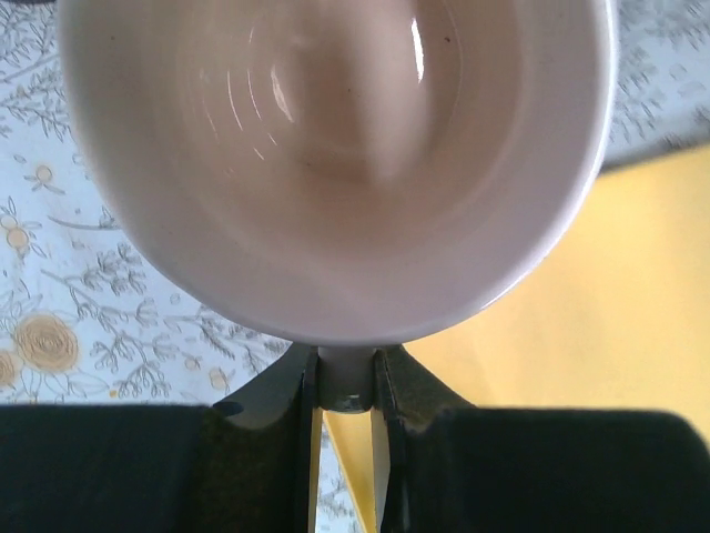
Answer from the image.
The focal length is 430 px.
### Which is farther away in this picture, the point at column 204, row 243 or the held cup @ column 333, row 167?
The held cup @ column 333, row 167.

### Calculate the distance from the point at column 131, row 269 to the held cup @ column 333, row 167.
Around 16.4 centimetres.

### I want the depth gap: how far behind the point at column 124, row 136 is the point at column 387, row 42?
Around 4.8 centimetres.

### Calculate the distance from the point at column 260, row 460 to the point at column 124, row 136.
Around 7.0 centimetres.

### which is nearer, the point at column 492, row 97 or the point at column 131, row 269
The point at column 492, row 97.

### camera to the point at column 260, row 460 distance pls
Around 4.9 centimetres.

### What's the range from the camera to the point at column 369, row 500?
Around 27.1 centimetres.

### What is the true 3D distance from the point at column 387, row 42 to the point at column 369, row 500?
Around 25.6 centimetres.

